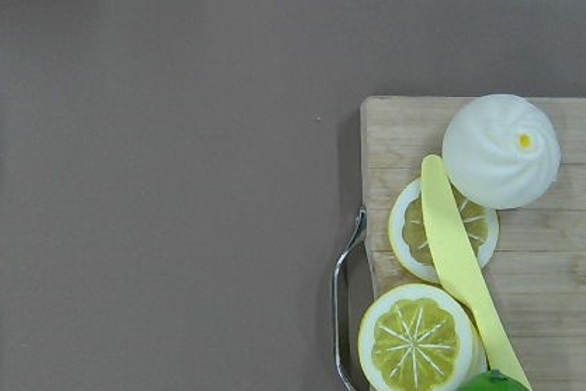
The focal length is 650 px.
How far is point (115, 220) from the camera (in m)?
0.348
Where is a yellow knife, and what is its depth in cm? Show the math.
Position in the image: (456, 265)
Edges: (443, 287), (481, 272)
Span in the image = sqrt((481 - 443)^2 + (287 - 272)^2) = 41 px
Physical span: about 2.1 cm
Depth = focal length * physical span / span in the image = 650 * 2.1 / 41 = 33.3 cm
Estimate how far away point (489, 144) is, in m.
0.315
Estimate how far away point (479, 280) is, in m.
0.332
